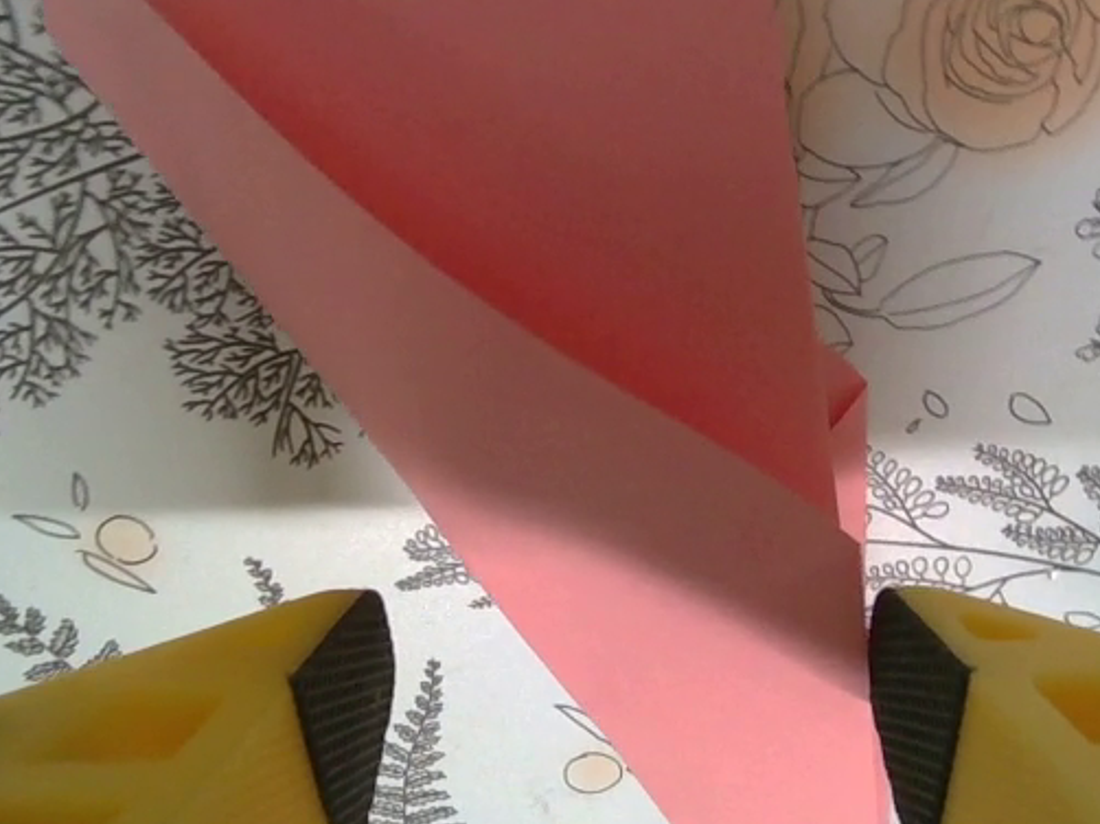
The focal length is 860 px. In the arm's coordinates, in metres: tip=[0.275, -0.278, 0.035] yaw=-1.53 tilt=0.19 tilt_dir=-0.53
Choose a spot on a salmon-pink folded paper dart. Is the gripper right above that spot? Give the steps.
Salmon-pink folded paper dart: at (564, 272)
Going straight down, the gripper lands at: (617, 566)
Offset right in the picture ≈ -0.005 m
Offset up in the picture ≈ 0.036 m
Picture right, in the arm's axes = (cos(yaw), sin(yaw)) = (cos(-1.53), sin(-1.53)) = (0.041, -0.999)
Picture up, in the arm's axes = (-sin(yaw), cos(yaw)) = (0.999, 0.041)
Move = offset right · picture right + offset up · picture up = -0.005 · (0.041, -0.999) + 0.036 · (0.999, 0.041) = (0.036, 0.006) m
Goal = tip + move = (0.275, -0.278) + (0.036, 0.006) = (0.311, -0.272) m
Distance to move = √(0.036² + 0.006²) = 0.036 m
Lined up (within 0.02 m)? 0.036 ≥ 0.02, so no
